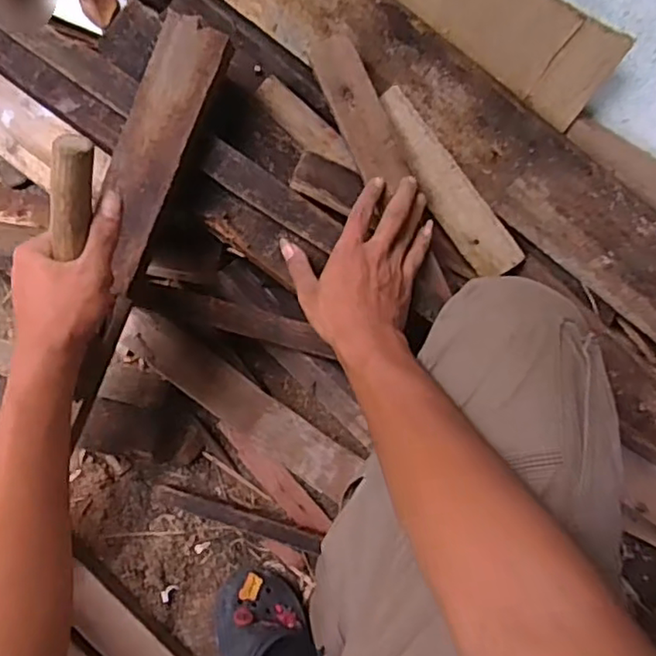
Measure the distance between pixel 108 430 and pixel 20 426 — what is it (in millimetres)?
318

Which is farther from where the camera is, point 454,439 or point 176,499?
point 176,499

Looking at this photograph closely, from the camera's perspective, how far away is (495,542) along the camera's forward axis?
0.318m

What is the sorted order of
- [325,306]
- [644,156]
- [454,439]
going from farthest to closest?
[644,156] > [325,306] > [454,439]

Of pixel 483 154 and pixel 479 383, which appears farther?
pixel 483 154

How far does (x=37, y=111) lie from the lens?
59.8 centimetres

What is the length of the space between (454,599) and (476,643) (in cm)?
2.4

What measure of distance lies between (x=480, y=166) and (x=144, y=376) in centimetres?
41.8

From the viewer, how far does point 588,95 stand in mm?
564

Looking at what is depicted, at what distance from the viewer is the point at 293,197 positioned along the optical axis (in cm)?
57.5

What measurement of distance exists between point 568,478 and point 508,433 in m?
0.047

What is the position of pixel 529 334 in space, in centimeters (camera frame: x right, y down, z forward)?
(14.4, 0.5, 45.0)

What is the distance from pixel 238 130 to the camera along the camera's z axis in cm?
61.6

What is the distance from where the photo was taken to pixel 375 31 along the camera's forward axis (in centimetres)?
58.1

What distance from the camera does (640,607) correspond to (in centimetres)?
74.5

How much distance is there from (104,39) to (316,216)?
0.280 m

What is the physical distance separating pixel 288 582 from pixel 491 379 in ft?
1.400

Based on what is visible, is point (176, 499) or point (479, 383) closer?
point (479, 383)

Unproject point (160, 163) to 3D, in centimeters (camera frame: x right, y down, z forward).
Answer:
(-14.8, -14.5, 54.4)

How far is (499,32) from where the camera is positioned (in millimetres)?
561

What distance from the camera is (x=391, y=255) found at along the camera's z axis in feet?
1.813

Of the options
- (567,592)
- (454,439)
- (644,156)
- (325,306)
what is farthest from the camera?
(644,156)

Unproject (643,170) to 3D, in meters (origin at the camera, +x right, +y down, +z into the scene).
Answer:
(0.297, -0.149, 0.596)
